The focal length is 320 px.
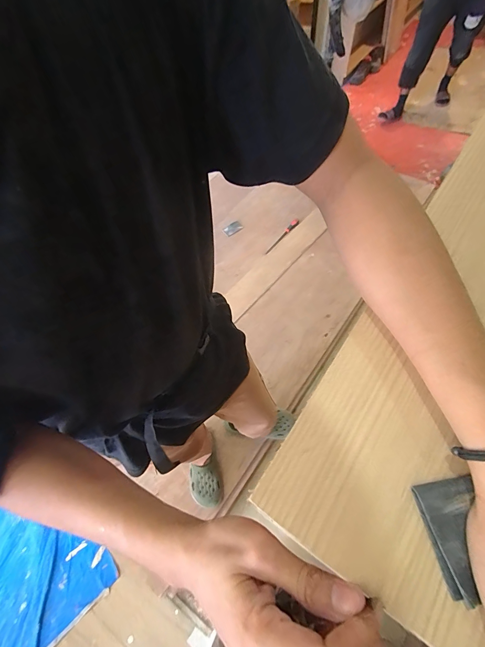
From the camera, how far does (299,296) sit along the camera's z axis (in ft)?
5.343

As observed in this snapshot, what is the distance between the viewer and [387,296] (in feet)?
0.751

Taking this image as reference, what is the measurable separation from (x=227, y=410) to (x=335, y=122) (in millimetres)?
650

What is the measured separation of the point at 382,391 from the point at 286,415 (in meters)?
1.111

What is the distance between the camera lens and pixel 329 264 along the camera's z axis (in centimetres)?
167.1

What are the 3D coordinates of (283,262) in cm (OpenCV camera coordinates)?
(22.0, -33.1, 175.3)

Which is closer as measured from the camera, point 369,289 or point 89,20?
point 89,20

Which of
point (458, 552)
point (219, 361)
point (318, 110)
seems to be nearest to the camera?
point (458, 552)

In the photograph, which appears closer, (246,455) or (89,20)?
(89,20)

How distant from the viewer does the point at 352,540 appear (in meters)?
0.185

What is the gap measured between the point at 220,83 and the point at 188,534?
30.2cm

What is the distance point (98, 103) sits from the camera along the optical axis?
174mm

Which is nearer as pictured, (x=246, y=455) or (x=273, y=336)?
(x=246, y=455)

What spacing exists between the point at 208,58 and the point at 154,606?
4.896 feet

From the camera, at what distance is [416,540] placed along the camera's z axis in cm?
18.4

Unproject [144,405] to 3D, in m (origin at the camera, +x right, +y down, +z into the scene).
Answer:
(-0.125, 0.103, 0.410)

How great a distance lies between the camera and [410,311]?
216 millimetres

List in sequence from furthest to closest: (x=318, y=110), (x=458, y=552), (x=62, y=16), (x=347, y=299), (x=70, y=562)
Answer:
(x=347, y=299), (x=70, y=562), (x=318, y=110), (x=458, y=552), (x=62, y=16)

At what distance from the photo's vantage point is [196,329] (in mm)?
408

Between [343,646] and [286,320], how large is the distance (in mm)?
1436

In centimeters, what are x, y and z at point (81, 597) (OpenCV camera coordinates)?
(-55.8, 94.9, 112.2)

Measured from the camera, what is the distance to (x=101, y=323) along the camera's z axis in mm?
262

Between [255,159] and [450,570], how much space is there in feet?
0.961
